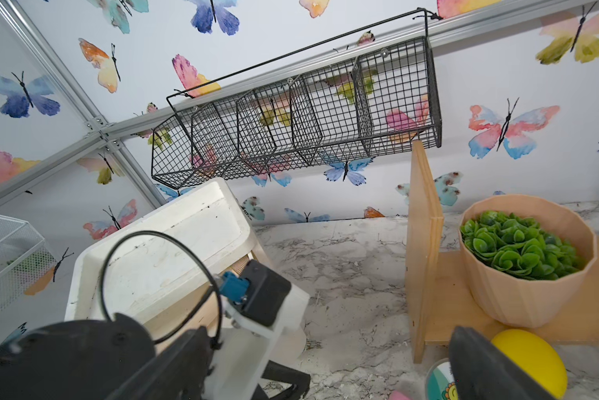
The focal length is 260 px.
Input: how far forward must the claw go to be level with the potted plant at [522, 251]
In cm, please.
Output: 18.1 cm
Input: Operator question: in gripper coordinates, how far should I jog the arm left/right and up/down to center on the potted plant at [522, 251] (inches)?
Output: right: 8.9 in, down: 3.9 in
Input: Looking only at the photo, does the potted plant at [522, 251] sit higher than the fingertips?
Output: yes
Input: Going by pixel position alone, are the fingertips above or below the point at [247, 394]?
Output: above
